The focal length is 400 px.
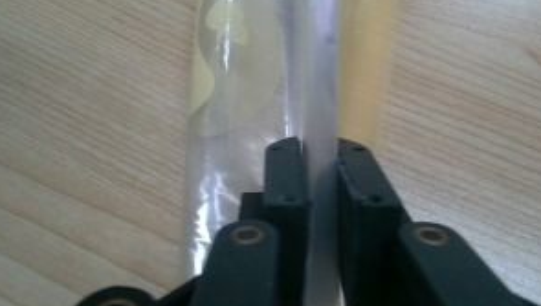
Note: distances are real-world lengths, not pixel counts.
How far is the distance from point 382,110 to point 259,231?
0.069m

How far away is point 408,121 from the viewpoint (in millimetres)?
121

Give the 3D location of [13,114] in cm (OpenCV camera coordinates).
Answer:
(-8.3, -1.2, 13.0)

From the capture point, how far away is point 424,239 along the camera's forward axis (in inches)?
2.67

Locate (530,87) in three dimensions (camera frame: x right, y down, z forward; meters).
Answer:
(0.082, -0.021, 0.123)

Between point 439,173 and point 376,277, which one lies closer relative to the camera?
point 376,277

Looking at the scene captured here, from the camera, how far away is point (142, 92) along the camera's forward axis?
0.130m

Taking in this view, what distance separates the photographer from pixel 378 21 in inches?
5.34

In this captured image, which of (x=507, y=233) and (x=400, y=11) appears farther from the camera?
(x=400, y=11)

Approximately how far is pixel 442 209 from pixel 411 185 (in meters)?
0.010

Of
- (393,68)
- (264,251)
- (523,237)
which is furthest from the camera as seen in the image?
(393,68)

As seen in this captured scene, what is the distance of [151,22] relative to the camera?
14.1cm

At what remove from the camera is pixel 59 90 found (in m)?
0.132

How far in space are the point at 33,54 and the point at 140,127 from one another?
5.1 cm

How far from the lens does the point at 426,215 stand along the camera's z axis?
109 mm

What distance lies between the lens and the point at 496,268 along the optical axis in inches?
4.05

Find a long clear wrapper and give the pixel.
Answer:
(296, 50)

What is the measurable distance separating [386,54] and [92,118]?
0.318 ft
